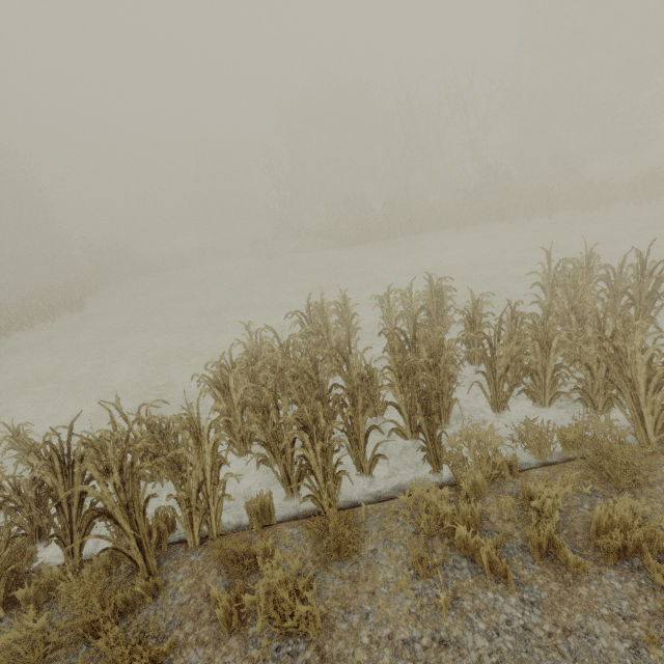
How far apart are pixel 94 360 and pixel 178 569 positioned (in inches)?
496

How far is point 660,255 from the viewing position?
37.8ft

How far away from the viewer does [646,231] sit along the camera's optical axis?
48.0 feet

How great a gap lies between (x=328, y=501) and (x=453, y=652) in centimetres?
169

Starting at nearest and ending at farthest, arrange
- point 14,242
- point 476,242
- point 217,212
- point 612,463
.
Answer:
point 612,463 < point 476,242 < point 14,242 < point 217,212

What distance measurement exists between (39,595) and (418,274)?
49.9 ft

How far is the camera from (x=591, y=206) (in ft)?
66.2

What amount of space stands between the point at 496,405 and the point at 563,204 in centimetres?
2375

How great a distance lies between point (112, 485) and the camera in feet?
11.2

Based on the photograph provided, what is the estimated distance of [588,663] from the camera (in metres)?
2.49

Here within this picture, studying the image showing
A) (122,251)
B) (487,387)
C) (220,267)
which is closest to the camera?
(487,387)

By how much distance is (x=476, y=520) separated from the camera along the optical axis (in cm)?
354

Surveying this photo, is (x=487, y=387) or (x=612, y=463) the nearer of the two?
(x=612, y=463)

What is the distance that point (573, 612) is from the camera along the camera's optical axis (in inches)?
109

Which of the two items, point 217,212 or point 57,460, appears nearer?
point 57,460

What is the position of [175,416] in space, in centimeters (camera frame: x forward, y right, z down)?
(534, -251, 136)

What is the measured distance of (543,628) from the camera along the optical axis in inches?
107

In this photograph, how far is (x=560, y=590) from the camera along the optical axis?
2934mm

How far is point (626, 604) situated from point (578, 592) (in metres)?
0.33

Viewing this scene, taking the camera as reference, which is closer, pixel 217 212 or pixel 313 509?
pixel 313 509

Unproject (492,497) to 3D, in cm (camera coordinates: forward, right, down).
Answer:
(396, 191, 198)
